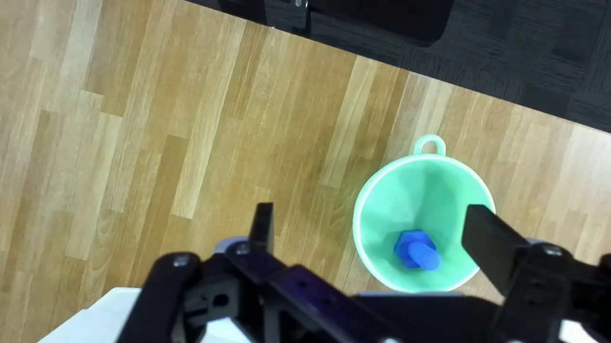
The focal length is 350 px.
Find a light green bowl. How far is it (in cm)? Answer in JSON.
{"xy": [416, 196], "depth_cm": 43.6}
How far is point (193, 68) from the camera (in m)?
0.413
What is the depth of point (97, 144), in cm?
41.6
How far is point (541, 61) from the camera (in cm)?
118.3
